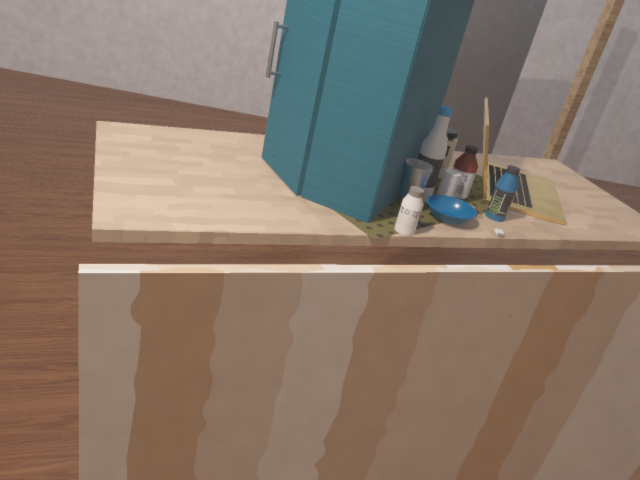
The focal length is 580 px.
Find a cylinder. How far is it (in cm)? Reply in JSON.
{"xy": [449, 182], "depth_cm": 139.4}
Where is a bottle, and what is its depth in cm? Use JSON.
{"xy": [435, 148], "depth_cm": 135.0}
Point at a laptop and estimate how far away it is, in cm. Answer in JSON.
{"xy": [531, 187], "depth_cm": 164.0}
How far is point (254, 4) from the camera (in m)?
4.229
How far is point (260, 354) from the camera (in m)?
0.858
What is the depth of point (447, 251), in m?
3.234
